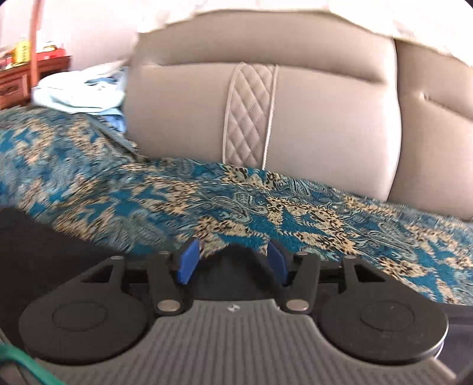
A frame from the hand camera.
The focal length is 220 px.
(1) I'm wondering whether the quilted strip is less wide than 20 cm.
Solution: yes
(2) Depth estimate for the quilted strip, please. [centimeters] Tell me briefly.
Solution: The quilted strip is at a depth of 40.3 cm.
